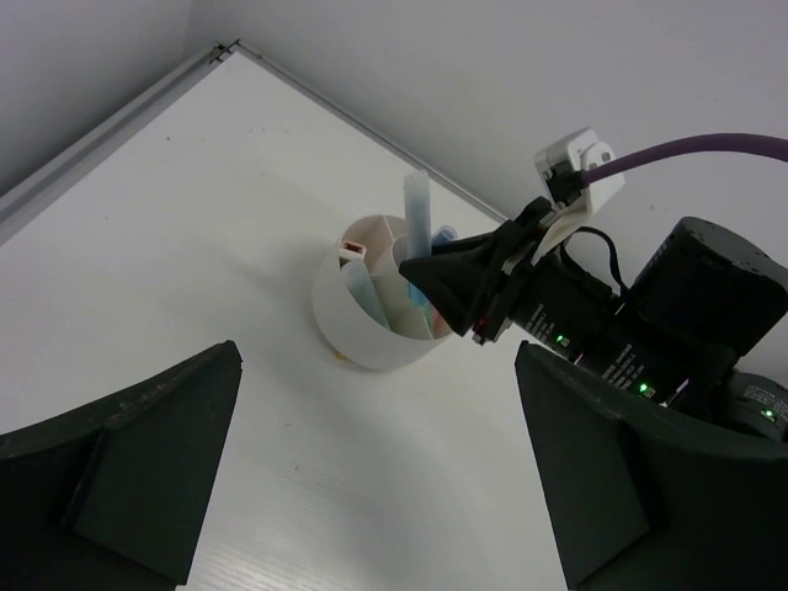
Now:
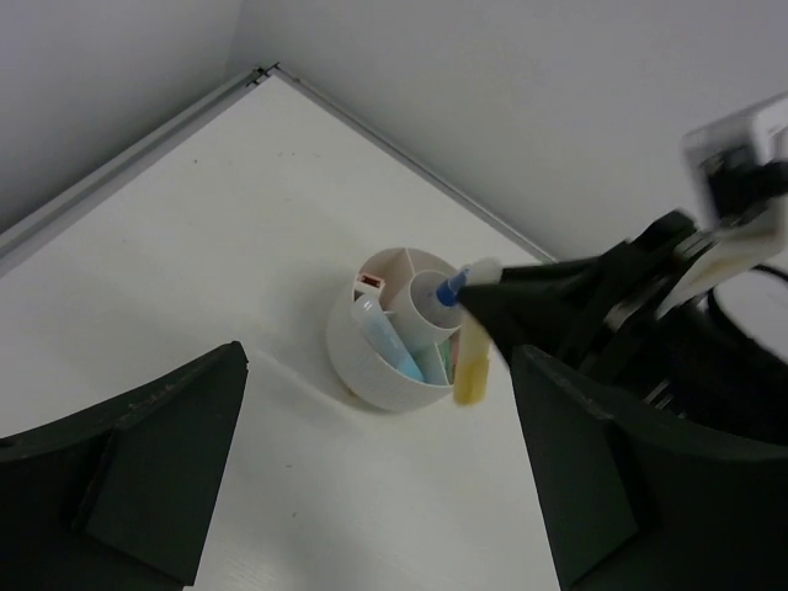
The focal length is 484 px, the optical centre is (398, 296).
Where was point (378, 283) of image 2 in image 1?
[360, 249]
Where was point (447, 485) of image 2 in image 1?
[434, 435]
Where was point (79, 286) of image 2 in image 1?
[66, 265]
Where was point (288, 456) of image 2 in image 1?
[286, 416]
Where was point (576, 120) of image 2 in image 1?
[534, 90]
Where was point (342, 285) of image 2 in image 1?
[323, 254]
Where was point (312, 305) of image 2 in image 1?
[295, 276]
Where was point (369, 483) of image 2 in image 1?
[363, 437]
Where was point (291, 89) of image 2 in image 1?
[255, 65]
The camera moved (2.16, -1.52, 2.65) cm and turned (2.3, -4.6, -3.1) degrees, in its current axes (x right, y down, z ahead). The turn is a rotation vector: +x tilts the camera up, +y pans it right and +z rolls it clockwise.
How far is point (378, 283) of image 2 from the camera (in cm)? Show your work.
Same point in image 1: (360, 249)
Lens distortion: small
Corrected for the turn = (360, 249) rotated by (-2.3, 4.6, 3.1) degrees = (401, 268)
Disparity in x = 401 - 378 = 23 px
Pixels from centre = 401 - 398 = 3 px
Depth = (focal length * move right - pixels from centre * move ahead) / disparity = (484 * 2.16 - 3 * 2.65) / 23 = (1045.44 - 7.95) / 23 = 1037.49 / 23 = 45.1 cm
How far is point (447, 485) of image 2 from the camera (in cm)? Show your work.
Same point in image 1: (434, 435)
Lens distortion: small
Corrected for the turn = (434, 435) rotated by (-2.3, 4.6, 3.1) degrees = (466, 460)
Disparity in y = 460 - 485 = -25 px
Pixels from centre = 460 - 296 = 164 px
Depth = (focal length * move down - pixels from centre * move ahead) / disparity = (484 * (-1.52) - 164 * 2.65) / (-25) = (-735.68 - 434.6) / (-25) = -1170.28 / (-25) = 46.8 cm
